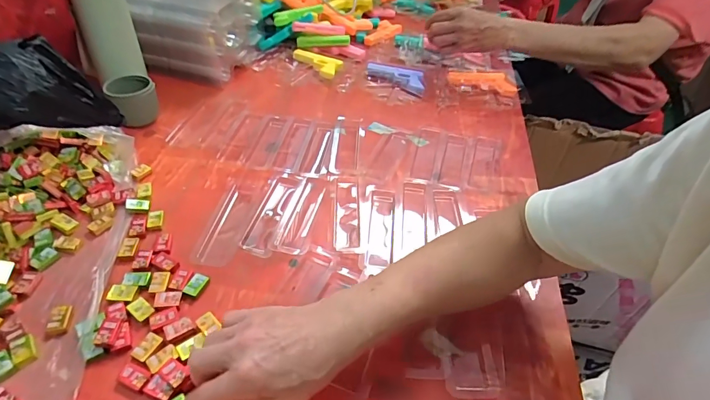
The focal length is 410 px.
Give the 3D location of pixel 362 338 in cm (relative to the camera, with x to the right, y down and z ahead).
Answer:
(0.6, 10.9, 31.9)

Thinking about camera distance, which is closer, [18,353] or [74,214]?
[18,353]

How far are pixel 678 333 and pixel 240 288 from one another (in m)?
0.372

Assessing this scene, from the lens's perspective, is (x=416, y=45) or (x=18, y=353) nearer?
(x=18, y=353)

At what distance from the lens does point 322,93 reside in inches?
27.90

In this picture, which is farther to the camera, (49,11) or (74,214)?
(49,11)

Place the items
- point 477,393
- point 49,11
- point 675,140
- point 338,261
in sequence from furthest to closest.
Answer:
point 49,11 > point 338,261 > point 477,393 > point 675,140

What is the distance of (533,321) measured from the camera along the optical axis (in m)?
0.420

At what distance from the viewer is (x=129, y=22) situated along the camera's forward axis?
2.075 feet

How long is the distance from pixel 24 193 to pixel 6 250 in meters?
0.072

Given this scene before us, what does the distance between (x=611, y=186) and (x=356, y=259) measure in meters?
0.258

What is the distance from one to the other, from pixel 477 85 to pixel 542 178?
0.359 m

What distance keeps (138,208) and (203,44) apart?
0.328 metres

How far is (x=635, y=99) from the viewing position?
38.14 inches

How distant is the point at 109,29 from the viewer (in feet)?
2.005

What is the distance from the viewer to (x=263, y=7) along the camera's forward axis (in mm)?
815

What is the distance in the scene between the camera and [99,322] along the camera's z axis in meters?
0.390

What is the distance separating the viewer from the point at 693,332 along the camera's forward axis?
25.0 centimetres

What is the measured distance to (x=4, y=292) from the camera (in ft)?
1.311

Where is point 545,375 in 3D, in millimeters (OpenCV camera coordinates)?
(178, 164, 381)

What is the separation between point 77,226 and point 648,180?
1.853ft

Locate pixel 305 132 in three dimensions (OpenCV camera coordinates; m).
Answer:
(-0.078, -0.106, 0.635)

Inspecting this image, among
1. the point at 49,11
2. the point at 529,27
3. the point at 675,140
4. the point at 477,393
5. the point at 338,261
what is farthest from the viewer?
the point at 529,27
